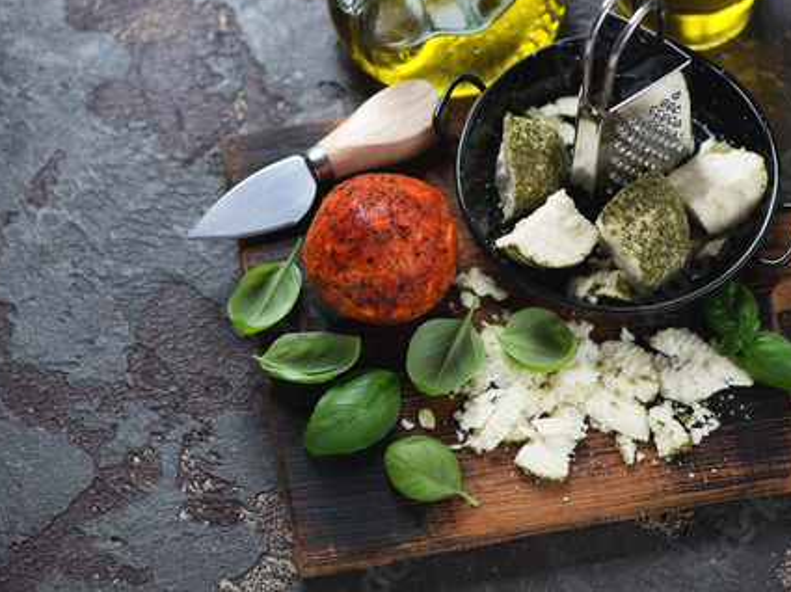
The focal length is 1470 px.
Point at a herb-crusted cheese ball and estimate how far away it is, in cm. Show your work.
Location: (382, 248)
Edge pixels: (317, 291), (447, 207)
Size in pixels = sqrt((447 - 317)**2 + (291 - 207)**2) = 155 px
True size ~ 7.7 cm
Depth = focal length * true size / size in pixels = 1470 * 7.7 / 155 = 73.0 cm
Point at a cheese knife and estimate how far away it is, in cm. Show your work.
Location: (326, 162)
Edge pixels: (188, 237), (436, 99)
Size in pixels = sqrt((436 - 188)**2 + (237 - 99)**2) = 284 px
True size ~ 15.2 cm
Depth = focal length * true size / size in pixels = 1470 * 15.2 / 284 = 78.7 cm
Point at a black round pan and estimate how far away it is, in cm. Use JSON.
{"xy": [559, 82], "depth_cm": 80.8}
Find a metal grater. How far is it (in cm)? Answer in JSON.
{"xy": [630, 99], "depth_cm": 71.1}
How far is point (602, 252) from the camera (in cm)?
76.8
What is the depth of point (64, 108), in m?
0.86
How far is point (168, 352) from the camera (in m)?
0.80
